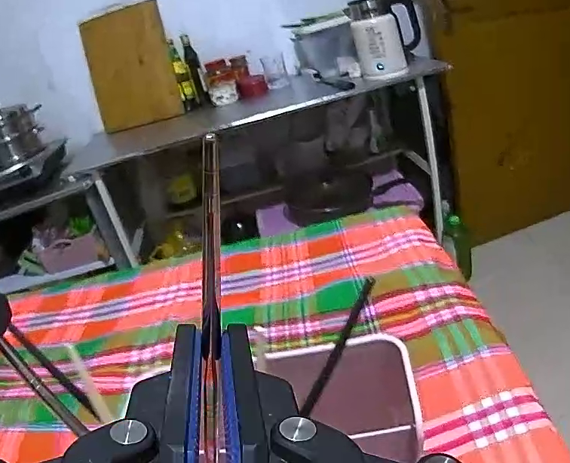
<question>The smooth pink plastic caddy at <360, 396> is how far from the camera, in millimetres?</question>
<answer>About 243 mm.</answer>
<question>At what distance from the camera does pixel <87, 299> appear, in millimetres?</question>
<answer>Somewhere near 620 mm.</answer>
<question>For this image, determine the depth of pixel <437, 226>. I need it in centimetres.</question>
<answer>It's about 150.7 cm away.</answer>
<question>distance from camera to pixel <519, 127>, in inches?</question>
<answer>The depth is 58.5 in.</answer>
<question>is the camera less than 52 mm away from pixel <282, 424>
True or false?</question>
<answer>false</answer>
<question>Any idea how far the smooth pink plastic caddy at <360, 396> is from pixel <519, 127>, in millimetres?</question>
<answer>That's roughly 1549 mm.</answer>
